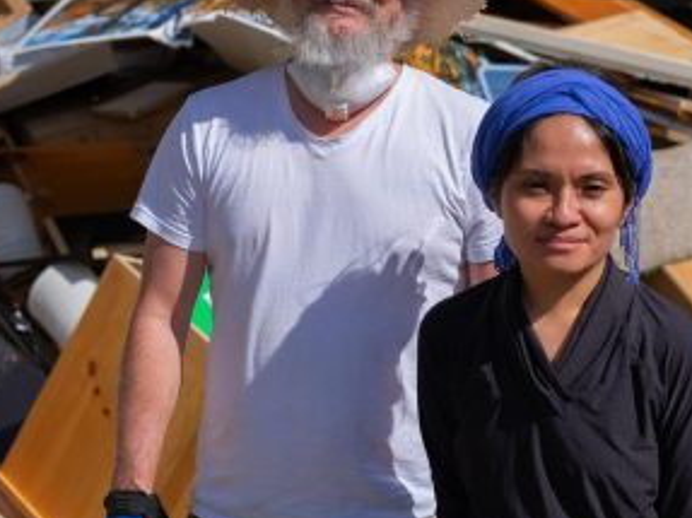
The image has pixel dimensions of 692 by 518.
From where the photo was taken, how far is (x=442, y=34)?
2.85 m

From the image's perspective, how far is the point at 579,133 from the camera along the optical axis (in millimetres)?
2246

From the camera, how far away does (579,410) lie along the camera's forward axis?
2.23 meters

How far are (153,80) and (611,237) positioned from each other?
4.24m

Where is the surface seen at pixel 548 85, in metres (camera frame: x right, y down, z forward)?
(0.28, -0.24, 2.28)

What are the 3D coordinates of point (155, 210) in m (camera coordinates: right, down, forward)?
(-0.30, -0.07, 2.64)

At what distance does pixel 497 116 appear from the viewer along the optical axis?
2309mm

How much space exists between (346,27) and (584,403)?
29.1 inches

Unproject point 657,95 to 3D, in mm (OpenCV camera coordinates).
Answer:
(1116, -589, 6016)

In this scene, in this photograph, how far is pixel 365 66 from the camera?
259 cm

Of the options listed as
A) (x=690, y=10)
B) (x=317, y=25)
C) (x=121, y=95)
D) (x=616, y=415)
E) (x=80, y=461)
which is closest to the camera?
(x=616, y=415)

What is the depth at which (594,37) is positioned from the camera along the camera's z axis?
20.7 ft

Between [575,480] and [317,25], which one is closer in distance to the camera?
[575,480]

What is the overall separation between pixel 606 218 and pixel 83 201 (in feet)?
13.7

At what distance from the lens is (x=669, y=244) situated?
4.90 meters

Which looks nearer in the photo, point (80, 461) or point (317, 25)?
point (317, 25)

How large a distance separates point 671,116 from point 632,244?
3.58 metres

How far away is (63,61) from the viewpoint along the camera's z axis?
6.14 m

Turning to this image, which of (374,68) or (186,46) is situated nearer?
(374,68)

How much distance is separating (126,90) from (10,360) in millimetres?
1252

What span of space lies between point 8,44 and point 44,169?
0.58m

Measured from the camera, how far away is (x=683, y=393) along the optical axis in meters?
2.20

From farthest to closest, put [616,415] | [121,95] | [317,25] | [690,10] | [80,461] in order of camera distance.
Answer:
1. [690,10]
2. [121,95]
3. [80,461]
4. [317,25]
5. [616,415]
